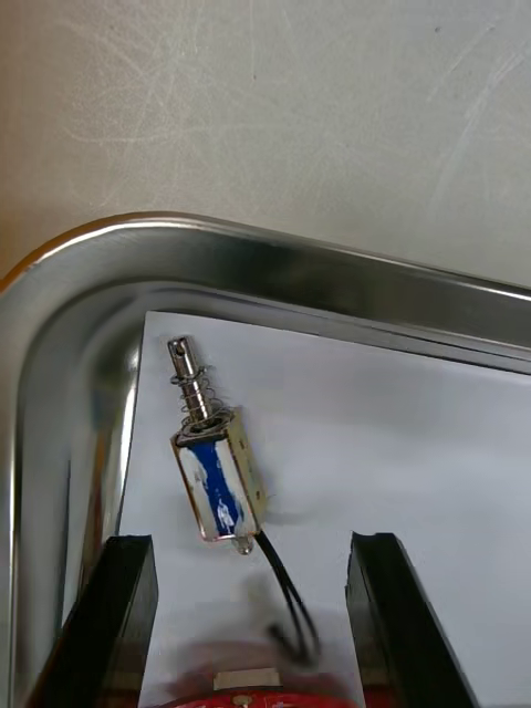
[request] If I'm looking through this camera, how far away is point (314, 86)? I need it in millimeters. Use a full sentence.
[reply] Point (314, 86) has a depth from the camera of 97 millimetres.
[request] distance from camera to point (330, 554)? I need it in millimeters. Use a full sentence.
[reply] Measured from the camera, point (330, 554) is 134 millimetres away.
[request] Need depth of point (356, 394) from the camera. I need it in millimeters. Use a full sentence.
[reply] Along the camera's viewing axis, point (356, 394) is 118 millimetres out.
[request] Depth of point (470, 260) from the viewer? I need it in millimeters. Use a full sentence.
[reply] In this image, the depth of point (470, 260) is roughly 111 millimetres.
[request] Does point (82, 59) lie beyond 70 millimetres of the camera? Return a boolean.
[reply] True
